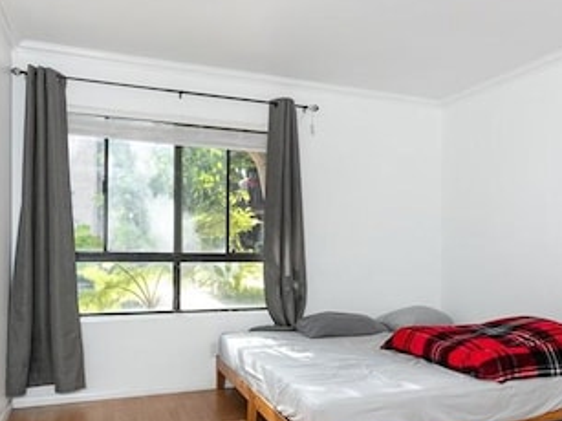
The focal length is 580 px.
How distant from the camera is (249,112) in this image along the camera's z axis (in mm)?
4814

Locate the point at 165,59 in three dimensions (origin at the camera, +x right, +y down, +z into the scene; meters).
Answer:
(-0.82, -1.11, 4.55)

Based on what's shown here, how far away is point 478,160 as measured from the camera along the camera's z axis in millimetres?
4782

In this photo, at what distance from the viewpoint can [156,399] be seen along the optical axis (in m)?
4.30

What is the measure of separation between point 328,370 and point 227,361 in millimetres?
1183

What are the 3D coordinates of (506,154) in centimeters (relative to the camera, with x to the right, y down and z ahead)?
(179, -44, 443)

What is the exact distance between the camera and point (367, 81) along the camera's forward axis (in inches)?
190

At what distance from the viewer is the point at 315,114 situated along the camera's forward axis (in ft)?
16.4

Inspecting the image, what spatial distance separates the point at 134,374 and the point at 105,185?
1.41 meters

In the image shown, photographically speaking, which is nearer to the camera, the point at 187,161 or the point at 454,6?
the point at 454,6

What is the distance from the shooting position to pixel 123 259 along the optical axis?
4.54 meters

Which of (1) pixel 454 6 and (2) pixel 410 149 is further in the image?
(2) pixel 410 149

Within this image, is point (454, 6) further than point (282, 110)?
No

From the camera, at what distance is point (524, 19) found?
11.0 feet

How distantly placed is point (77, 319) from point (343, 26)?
2.65 m

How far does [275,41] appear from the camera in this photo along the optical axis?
400 centimetres

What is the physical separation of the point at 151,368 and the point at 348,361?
1.76 meters

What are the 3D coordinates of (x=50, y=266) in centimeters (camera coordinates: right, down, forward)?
(-151, 39, 415)

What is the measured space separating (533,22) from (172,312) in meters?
3.26

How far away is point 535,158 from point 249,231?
2326 mm

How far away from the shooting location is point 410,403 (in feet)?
8.75
